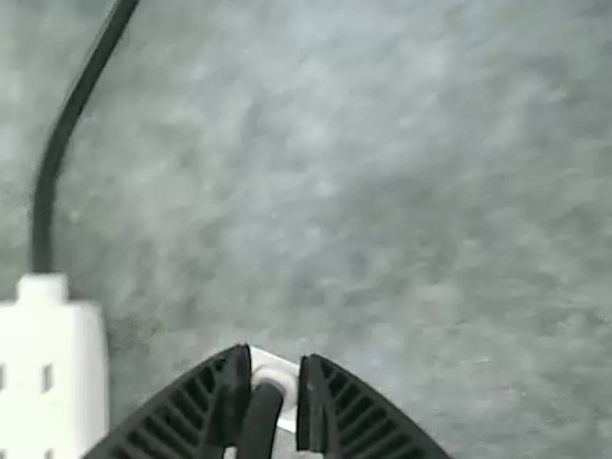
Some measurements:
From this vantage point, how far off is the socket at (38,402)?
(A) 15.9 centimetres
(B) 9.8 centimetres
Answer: (A) 15.9 centimetres
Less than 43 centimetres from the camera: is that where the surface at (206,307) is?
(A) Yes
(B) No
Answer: (A) Yes
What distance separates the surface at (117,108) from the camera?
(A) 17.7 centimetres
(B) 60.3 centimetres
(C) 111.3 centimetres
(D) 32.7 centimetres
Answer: (A) 17.7 centimetres
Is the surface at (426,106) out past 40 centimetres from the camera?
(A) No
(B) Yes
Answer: (A) No
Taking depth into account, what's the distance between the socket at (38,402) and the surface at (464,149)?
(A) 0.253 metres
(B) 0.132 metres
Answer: (B) 0.132 metres
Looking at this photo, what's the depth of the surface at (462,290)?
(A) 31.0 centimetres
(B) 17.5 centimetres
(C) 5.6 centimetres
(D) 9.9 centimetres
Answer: (B) 17.5 centimetres
